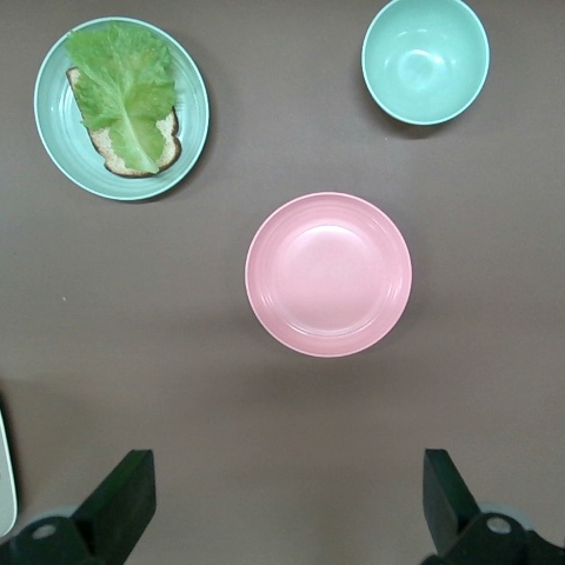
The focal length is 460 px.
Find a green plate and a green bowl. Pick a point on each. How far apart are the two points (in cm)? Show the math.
Green plate: pixel (62, 134), depth ≈ 53.1 cm
Green bowl: pixel (426, 53), depth ≈ 51.5 cm
Offset across the image ≈ 43.2 cm
Depth offset = 53.1 − 51.5 = 1.6 cm
Distance = √(offset across the image² + depth offset²) = √(43.2² + 1.6²) = 43.2 cm
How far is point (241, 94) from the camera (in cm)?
53.4
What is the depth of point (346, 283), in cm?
56.4
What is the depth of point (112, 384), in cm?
59.0
